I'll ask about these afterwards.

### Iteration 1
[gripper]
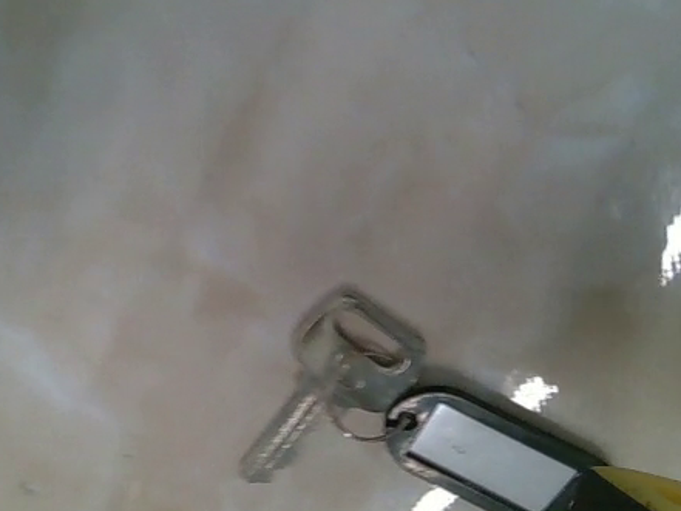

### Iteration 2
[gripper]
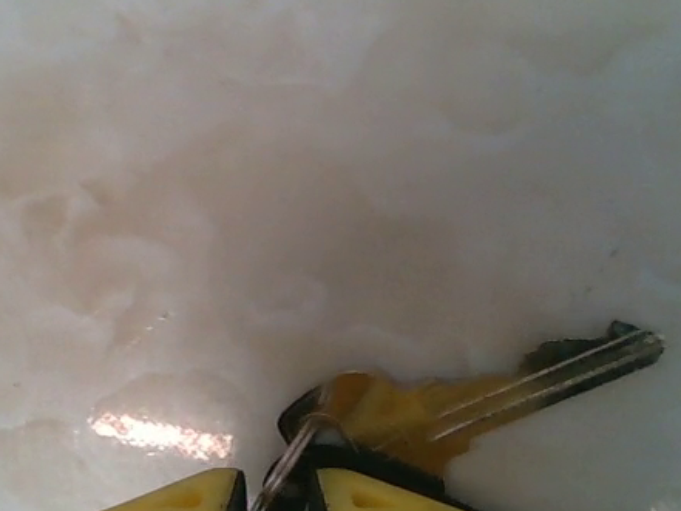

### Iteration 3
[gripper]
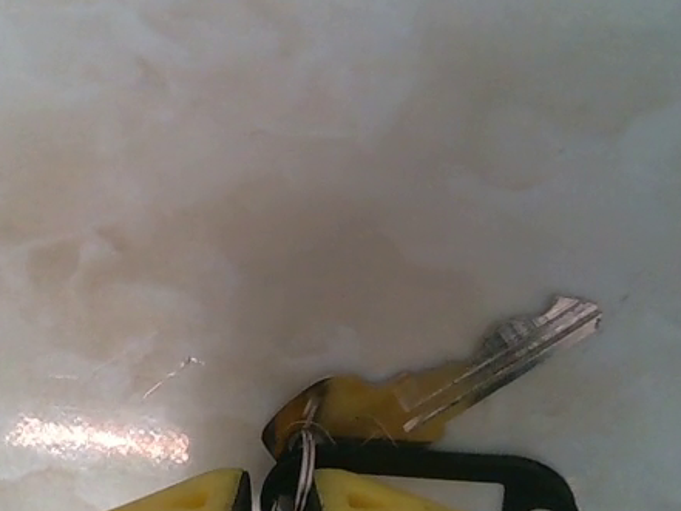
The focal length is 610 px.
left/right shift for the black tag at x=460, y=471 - 2.8 centimetres to the right
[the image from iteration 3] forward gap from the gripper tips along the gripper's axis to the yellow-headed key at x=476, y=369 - 0.6 centimetres
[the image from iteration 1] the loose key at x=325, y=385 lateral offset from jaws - 1.0 centimetres to the right
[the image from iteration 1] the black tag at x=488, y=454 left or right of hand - Right
